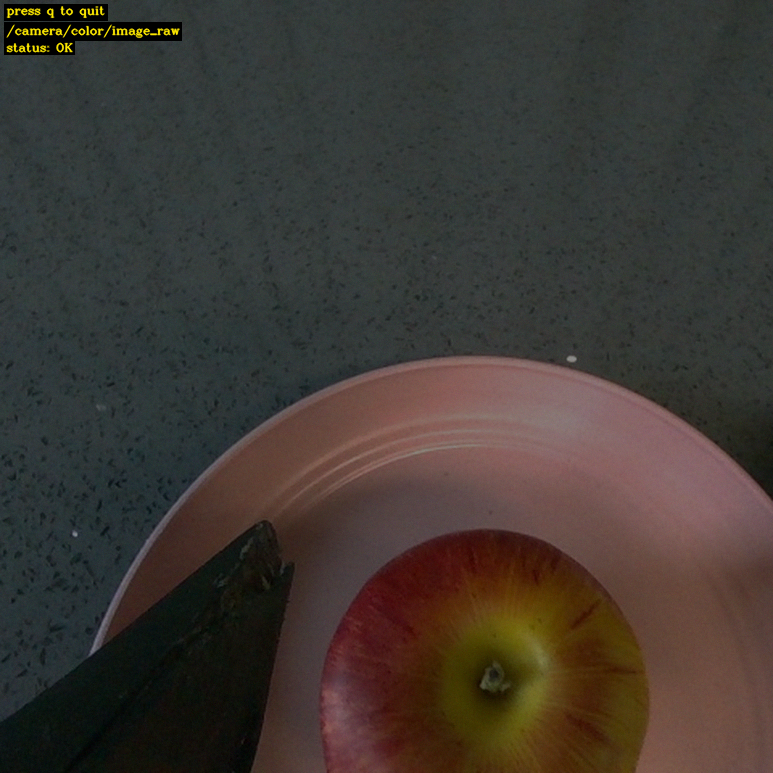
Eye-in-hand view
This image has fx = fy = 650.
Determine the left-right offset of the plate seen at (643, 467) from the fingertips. 4.3 cm right.
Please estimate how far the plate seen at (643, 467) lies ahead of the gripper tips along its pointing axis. 8.9 cm.
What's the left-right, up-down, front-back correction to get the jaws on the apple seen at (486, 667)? 0.8 cm left / 3.8 cm down / 0.3 cm forward.
